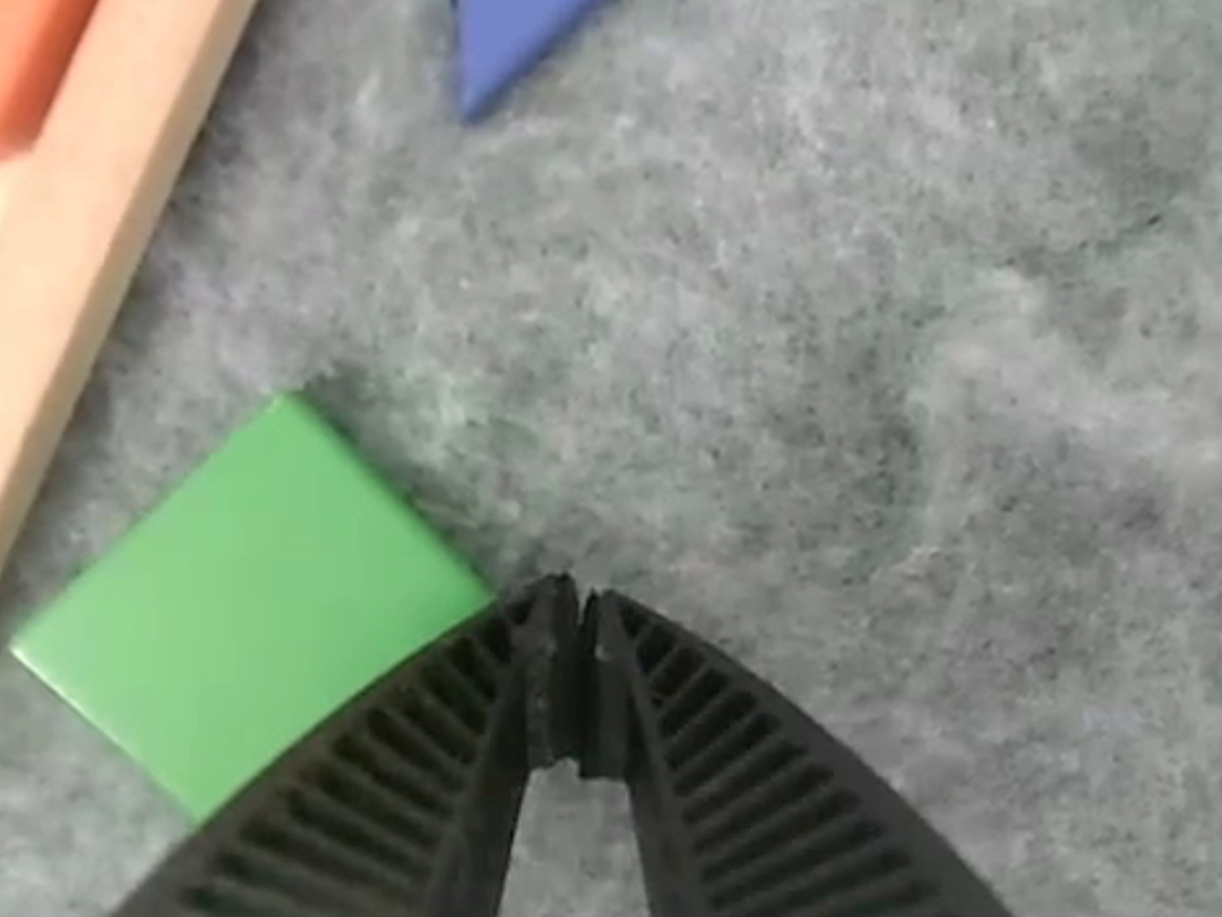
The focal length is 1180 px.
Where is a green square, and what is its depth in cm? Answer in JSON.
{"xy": [243, 629], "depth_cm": 11.2}
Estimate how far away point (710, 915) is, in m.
0.082
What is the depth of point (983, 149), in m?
0.130
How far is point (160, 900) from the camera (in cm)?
8.0
